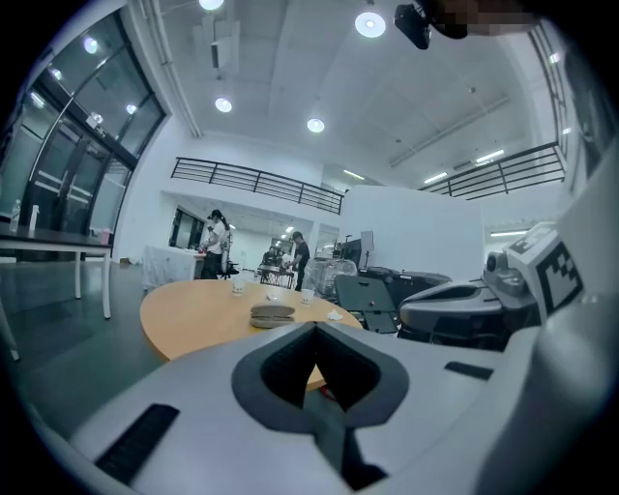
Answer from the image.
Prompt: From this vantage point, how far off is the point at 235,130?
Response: about 3.65 m

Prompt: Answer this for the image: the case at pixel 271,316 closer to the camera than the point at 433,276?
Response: yes

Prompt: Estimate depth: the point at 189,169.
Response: about 3.46 m

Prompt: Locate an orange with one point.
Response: I can't find the orange in this picture.

